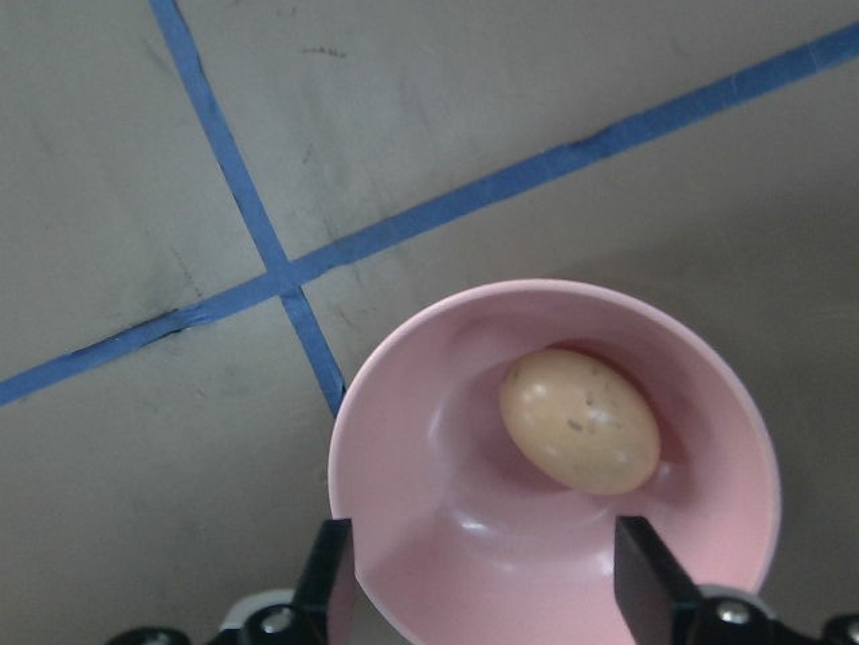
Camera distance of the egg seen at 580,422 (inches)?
8.1 in

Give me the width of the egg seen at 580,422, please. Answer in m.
0.059 m

